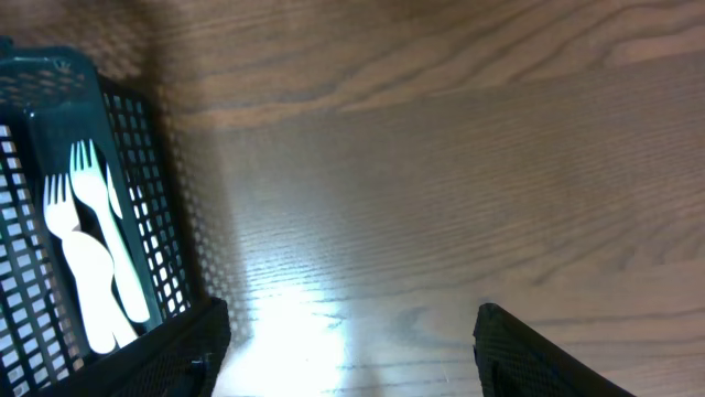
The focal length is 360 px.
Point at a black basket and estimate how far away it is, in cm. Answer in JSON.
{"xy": [64, 106], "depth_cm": 28.3}
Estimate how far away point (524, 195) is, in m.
0.307
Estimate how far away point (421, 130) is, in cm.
29.7
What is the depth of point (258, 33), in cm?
28.3
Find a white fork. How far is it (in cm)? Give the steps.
Pixel: (86, 178)
Edge pixels: (75, 144), (135, 321)
Apparent size = √((135 - 75)² + (321 - 144)²) = 187 px
Actual size ≈ 15.5 cm
Distance = focal length · actual size / apparent size = 360 · 15.5 / 187 = 29.8 cm
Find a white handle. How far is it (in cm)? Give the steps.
Pixel: (126, 275)
Edge pixels: (102, 207), (140, 322)
Apparent size = √((140 - 102)² + (322 - 207)²) = 121 px
Actual size ≈ 10.3 cm
Distance = focal length · actual size / apparent size = 360 · 10.3 / 121 = 30.6 cm
